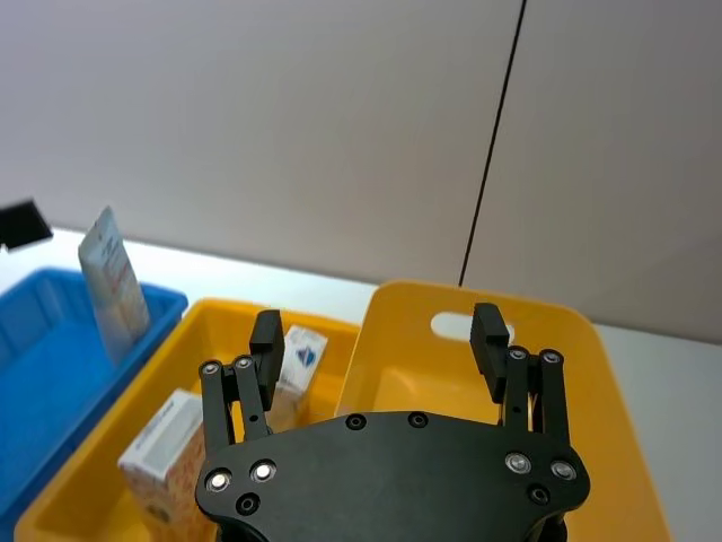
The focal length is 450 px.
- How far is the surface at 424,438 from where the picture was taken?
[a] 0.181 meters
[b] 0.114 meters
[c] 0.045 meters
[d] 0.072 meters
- [b]
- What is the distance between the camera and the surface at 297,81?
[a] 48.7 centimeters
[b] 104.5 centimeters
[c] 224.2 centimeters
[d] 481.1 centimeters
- [a]
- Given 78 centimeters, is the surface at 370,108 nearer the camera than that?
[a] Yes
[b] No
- [a]
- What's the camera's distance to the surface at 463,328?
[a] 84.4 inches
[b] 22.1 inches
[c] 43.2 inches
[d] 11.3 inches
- [b]
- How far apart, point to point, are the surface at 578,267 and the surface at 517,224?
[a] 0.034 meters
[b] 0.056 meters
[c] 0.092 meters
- [c]
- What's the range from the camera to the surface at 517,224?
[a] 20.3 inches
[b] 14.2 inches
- [a]
